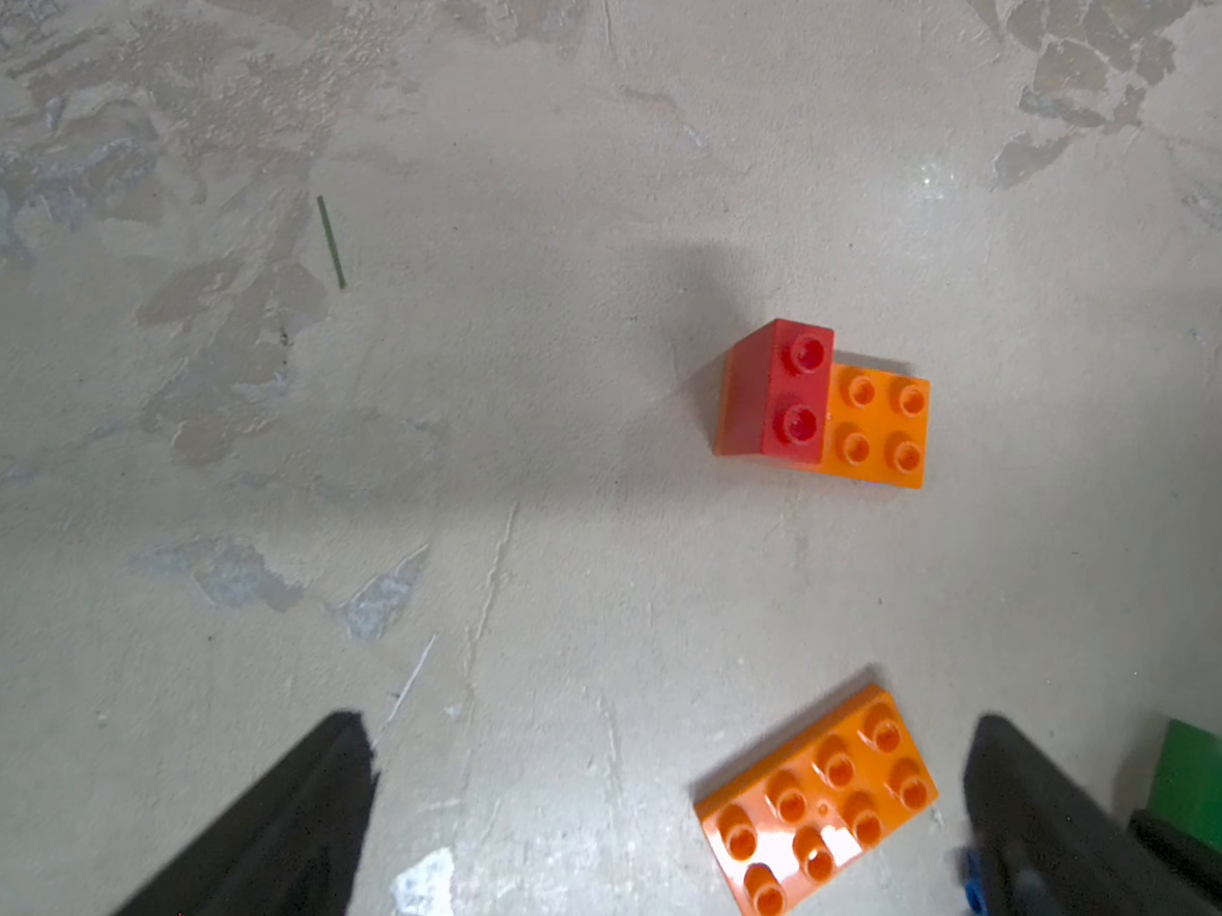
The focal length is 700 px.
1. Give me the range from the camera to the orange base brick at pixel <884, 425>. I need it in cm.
20.6cm or so.
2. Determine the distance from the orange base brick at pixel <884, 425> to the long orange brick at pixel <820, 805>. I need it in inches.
Roughly 4.0in.
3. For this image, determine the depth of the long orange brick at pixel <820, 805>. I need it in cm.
It's about 19.1cm away.
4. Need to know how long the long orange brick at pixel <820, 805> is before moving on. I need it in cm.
6.3cm end to end.
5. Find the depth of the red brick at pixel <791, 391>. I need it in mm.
That's 174mm.
